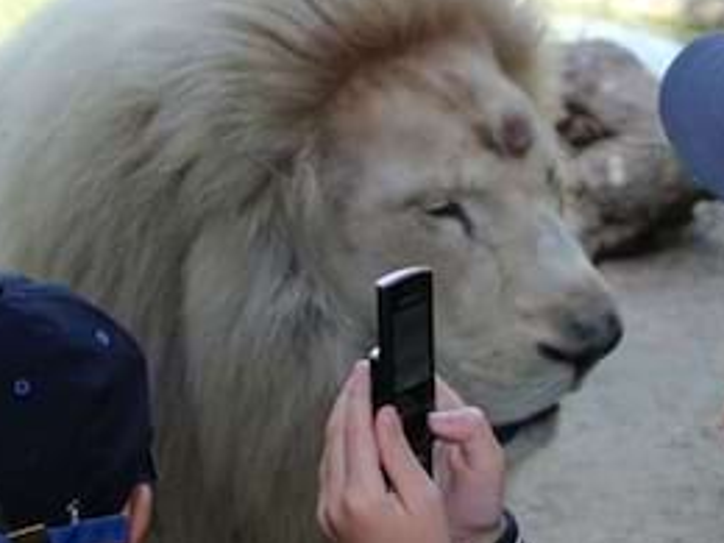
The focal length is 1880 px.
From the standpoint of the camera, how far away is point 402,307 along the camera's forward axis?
1.84 meters

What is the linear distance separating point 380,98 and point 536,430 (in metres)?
0.57

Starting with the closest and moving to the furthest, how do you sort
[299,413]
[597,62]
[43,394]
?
1. [43,394]
2. [299,413]
3. [597,62]

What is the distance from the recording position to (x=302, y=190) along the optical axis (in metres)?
2.84

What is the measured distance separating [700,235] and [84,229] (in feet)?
17.0

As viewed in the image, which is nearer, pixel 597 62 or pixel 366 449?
pixel 366 449

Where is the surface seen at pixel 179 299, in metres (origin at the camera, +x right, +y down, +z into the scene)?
(-0.28, 0.04, 2.89)

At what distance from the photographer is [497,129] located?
2.95m

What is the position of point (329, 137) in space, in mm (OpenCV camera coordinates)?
(-50, -207, 2900)

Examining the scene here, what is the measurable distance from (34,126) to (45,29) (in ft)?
0.85

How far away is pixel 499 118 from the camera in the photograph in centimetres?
296

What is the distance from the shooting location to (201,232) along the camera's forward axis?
2843 millimetres

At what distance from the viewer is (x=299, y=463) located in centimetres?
283

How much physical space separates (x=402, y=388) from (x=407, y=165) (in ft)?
3.64

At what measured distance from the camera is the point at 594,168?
23.4ft

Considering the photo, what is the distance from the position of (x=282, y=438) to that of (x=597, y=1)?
9694mm

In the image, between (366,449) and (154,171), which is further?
(154,171)

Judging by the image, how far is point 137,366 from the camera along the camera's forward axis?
1.74 meters

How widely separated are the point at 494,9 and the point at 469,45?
10 centimetres

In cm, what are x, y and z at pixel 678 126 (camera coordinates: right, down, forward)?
(26, -12, 155)

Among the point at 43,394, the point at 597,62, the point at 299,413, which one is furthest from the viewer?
the point at 597,62

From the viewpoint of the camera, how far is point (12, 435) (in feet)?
5.32

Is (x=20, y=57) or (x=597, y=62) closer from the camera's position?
(x=20, y=57)
